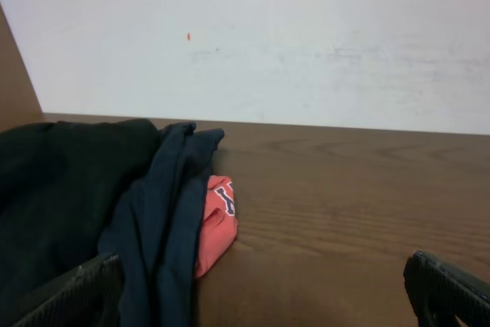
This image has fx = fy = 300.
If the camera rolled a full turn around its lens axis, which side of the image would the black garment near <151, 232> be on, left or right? left
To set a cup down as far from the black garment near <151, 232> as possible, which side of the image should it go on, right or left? right
